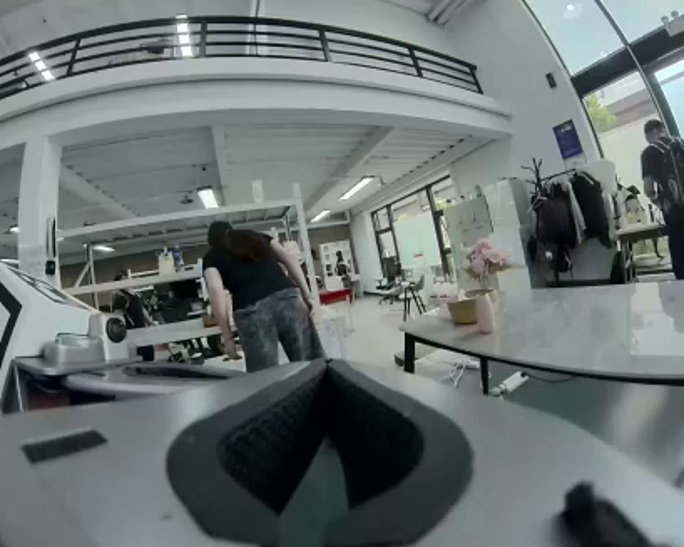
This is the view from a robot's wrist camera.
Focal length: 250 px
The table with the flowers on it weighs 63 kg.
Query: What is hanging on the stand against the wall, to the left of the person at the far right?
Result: Dark clothes
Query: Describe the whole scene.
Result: This is a bright, two-level indoor workspace with white walls, a railed balcony above and large windows on the right. A person in a dark top leans over near a shelving frame, and another wearing a backpack stands at the far right. A shiny table with pink flowers on it is on the right, and dark gripper parts fill the bottom of the view.
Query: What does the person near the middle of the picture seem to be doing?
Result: They are leaning over by a shelving frame with their back to the camera, seemingly busy with something there.
Query: If you measured from the camera, would the spot at [159, 104] or the flowers at pixel [485, 260] be closer?
Result: the flowers at pixel [485, 260]
Query: between the spot at [465, 231] and the spot at [184, 136] which is further from camera
Result: the spot at [465, 231]
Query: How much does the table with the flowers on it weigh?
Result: The table with the flowers on it weighs 63 kg.
